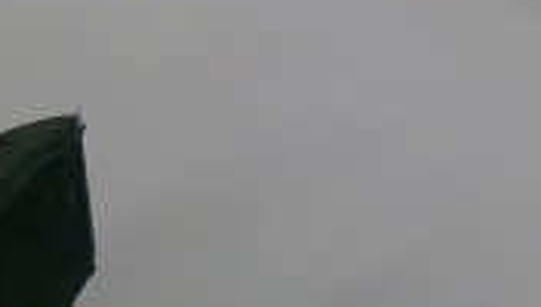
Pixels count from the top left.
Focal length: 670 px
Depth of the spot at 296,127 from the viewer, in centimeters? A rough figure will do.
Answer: 27 centimeters or so.
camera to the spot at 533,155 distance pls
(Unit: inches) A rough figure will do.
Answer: Estimated at 10 inches.
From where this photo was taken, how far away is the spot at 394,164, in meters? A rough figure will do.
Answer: It's 0.26 meters away.
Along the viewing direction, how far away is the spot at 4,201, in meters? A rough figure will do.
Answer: Depth: 0.07 meters.
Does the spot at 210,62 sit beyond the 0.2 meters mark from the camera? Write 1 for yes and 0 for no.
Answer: 1
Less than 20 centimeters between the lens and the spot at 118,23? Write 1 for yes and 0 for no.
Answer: 0
